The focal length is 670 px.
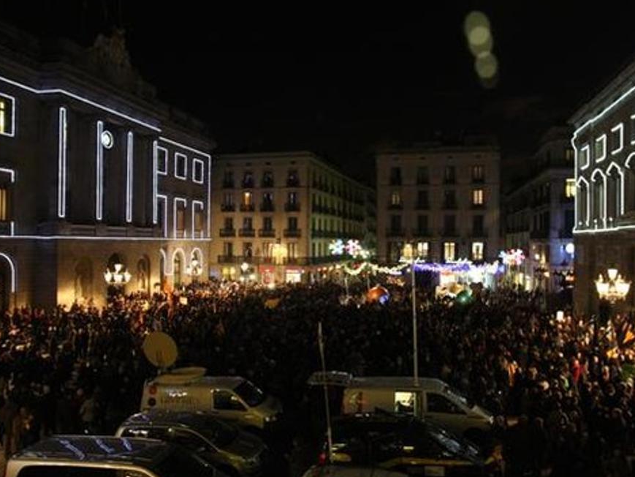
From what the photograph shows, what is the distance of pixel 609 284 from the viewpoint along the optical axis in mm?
23912

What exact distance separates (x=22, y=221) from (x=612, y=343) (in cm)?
2942

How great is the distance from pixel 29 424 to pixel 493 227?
61574mm

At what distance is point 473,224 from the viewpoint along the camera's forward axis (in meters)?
69.9

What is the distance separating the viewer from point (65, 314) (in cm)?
2910

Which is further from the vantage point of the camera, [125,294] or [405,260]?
[405,260]

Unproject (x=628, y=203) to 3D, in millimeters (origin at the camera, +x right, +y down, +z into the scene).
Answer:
(15255, -1736, 32292)

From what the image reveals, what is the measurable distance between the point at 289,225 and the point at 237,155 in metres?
9.43

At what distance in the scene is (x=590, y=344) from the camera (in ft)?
72.4

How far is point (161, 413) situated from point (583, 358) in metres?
12.3

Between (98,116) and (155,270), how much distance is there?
1270 cm

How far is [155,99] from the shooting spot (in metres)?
50.3

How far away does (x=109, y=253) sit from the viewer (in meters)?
42.7

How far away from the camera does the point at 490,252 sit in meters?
69.0

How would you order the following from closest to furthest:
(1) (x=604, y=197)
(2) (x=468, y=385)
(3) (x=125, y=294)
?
(2) (x=468, y=385)
(1) (x=604, y=197)
(3) (x=125, y=294)

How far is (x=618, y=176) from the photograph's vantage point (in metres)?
34.1

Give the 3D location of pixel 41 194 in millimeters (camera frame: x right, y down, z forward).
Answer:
(-15192, -2392, 37084)

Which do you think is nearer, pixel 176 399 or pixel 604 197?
pixel 176 399

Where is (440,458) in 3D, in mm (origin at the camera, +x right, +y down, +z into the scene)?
(2033, 3611, 10904)

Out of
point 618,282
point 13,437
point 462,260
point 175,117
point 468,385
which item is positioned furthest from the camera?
point 462,260

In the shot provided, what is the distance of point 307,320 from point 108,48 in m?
26.2

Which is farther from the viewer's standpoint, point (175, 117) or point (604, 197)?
point (175, 117)

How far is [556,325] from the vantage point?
2622 centimetres
